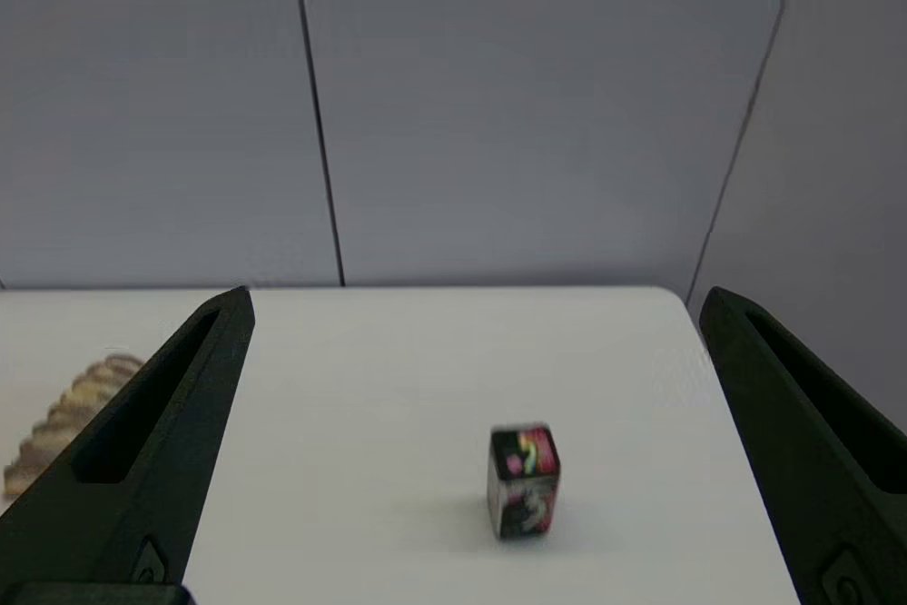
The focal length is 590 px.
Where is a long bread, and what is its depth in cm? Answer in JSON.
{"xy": [65, 419], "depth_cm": 46.5}
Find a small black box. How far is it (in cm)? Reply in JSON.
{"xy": [524, 479], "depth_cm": 37.1}
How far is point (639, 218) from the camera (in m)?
0.626
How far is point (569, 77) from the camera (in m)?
0.523
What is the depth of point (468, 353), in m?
0.577
